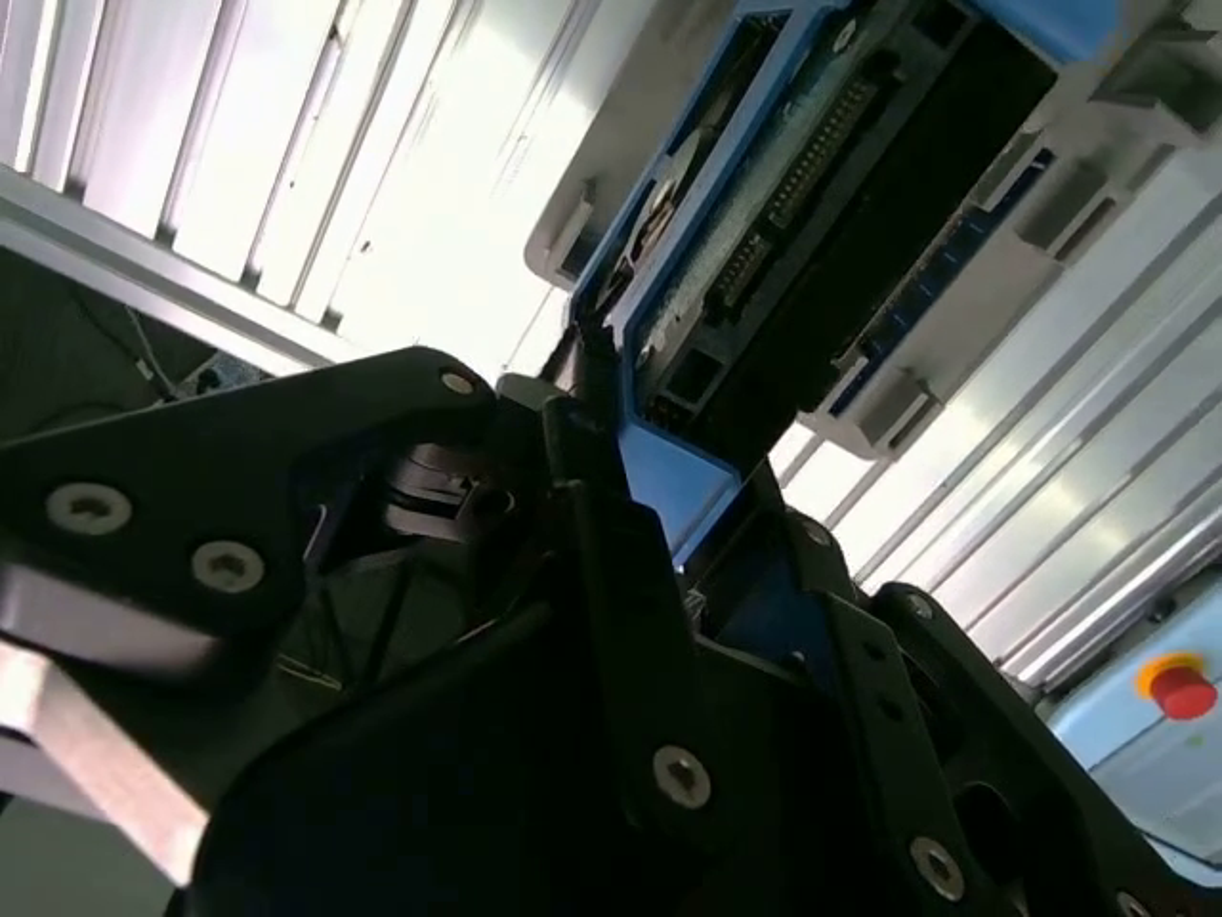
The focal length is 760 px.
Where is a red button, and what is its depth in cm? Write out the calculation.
Position in the image: (1186, 696)
Edge pixels: (1164, 712), (1202, 674)
Size in the image = sqrt((1202 - 1164)^2 + (712 - 674)^2) = 54 px
Physical size: about 2.9 cm
Depth = focal length * physical size / size in the image = 760 * 2.9 / 54 = 40.8 cm
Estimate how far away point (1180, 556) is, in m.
0.429
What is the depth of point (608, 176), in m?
0.323
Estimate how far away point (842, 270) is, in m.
0.105
